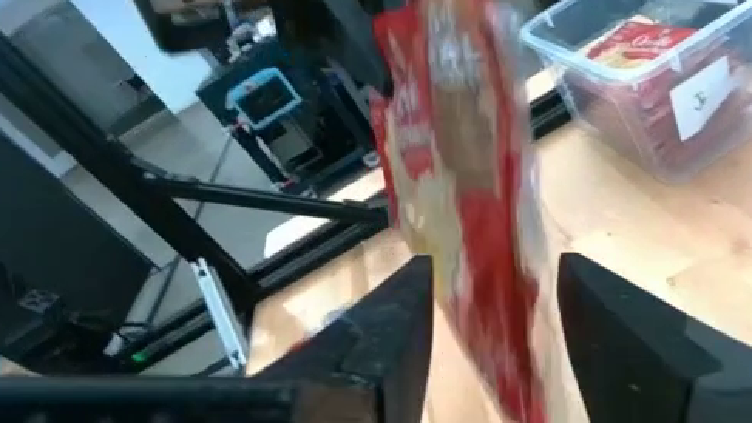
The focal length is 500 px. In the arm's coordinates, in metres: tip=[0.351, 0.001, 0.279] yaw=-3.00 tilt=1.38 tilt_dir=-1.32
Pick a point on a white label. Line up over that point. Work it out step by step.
White label: at (698, 94)
Spot straight below the gripper: (520, 312)
Offset right in the picture ≈ 0.140 m
Offset up in the picture ≈ 0.341 m
Picture right, in the arm's axes = (cos(yaw), sin(yaw)) = (cos(-3.00), sin(-3.00)) = (-0.990, -0.141)
Picture up, in the arm's axes = (-sin(yaw), cos(yaw)) = (0.141, -0.990)
Move = offset right × picture right + offset up × picture up = 0.140 × (-0.990, -0.141) + 0.341 × (0.141, -0.990) = (-0.091, -0.357) m
Target = tip + move = (0.351, 0.001) + (-0.091, -0.357) = (0.260, -0.356) m
Length of the move = √((-0.091)² + (-0.357)²) = 0.368 m
Lined up before the move (within 0.02 m)? 0.368 ≥ 0.02, so no
